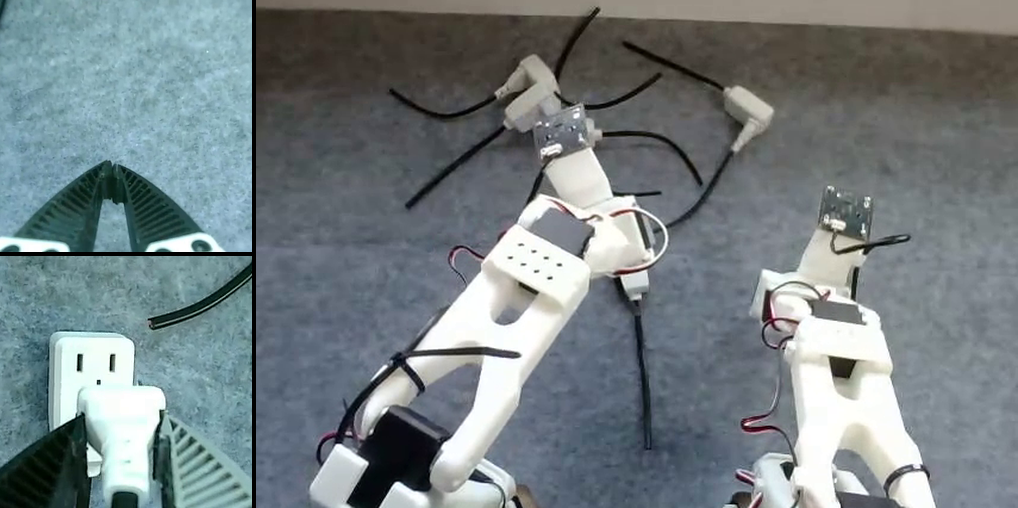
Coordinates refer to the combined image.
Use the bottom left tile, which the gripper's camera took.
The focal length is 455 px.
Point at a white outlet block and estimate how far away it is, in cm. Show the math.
Location: (92, 362)
Edges: (49, 380), (132, 380)
Span in the image = 132 - 49 = 83 px
Real span ≈ 3.0 cm
Depth = focal length · real span / span in the image = 455 · 3.0 / 83 = 16.4 cm
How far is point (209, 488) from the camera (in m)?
0.098
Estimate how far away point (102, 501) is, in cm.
19.0
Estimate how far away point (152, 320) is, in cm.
17.7
